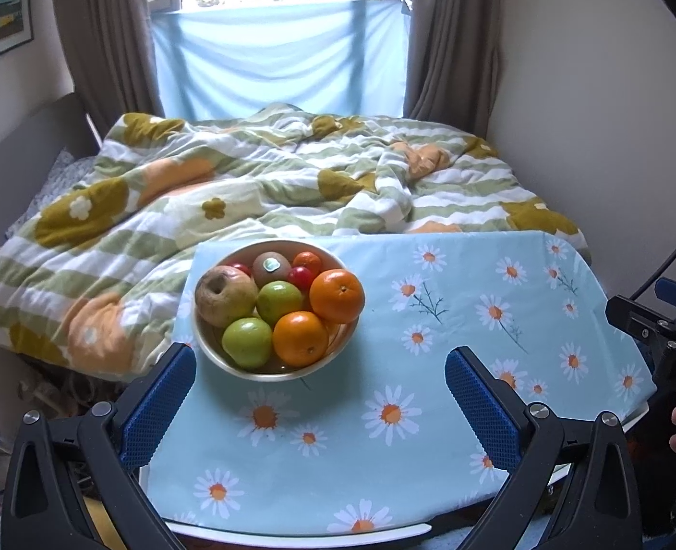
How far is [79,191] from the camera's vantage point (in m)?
0.599

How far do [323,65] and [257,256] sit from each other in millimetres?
1303

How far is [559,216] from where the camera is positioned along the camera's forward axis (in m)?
0.632

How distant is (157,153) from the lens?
0.787 m

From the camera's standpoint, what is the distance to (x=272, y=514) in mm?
209

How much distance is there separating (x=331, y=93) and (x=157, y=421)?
62.63 inches

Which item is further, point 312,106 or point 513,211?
point 312,106

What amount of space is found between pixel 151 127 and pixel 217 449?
40.47 inches

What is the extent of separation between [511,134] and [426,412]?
52.16 inches

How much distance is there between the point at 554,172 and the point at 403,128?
2.213 ft

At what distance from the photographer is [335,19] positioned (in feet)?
3.362

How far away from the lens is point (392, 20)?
1037 millimetres

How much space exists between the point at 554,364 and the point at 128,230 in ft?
3.066

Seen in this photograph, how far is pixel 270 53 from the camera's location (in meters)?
1.120

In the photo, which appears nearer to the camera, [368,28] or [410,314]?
[410,314]

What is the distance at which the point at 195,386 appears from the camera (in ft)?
0.949

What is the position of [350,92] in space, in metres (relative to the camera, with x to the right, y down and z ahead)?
(0.078, -0.946, 1.335)

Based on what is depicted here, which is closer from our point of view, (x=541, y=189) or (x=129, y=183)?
(x=129, y=183)

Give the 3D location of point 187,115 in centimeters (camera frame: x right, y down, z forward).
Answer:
(-80.0, -85.4, 127.3)

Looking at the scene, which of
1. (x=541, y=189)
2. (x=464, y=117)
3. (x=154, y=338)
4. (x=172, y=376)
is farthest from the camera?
(x=464, y=117)

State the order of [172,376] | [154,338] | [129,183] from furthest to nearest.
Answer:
[129,183] → [154,338] → [172,376]

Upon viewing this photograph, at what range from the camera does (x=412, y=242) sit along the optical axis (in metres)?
0.451

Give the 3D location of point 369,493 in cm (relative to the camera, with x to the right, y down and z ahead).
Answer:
(3.3, 21.3, 22.9)
